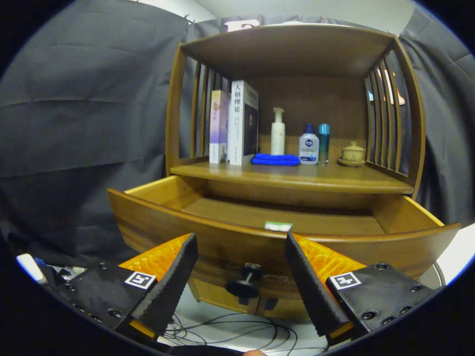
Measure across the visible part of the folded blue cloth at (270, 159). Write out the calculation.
True size ≈ 13.5 cm
Opposite edges: (252, 159), (299, 160)
Apparent size = √((299 − 252)² + (160 − 159)²) = 47 px
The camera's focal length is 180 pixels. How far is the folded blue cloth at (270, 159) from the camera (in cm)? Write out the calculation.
Depth = focal length × true size / apparent size = 180 × 13.5 / 47 = 51.7 cm
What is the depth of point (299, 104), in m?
0.611
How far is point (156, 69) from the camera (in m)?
0.894
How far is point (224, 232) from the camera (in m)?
0.168
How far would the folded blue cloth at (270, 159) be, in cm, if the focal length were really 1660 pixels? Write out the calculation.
Depth = focal length × true size / apparent size = 1660 × 13.5 / 47 = 476.8 cm
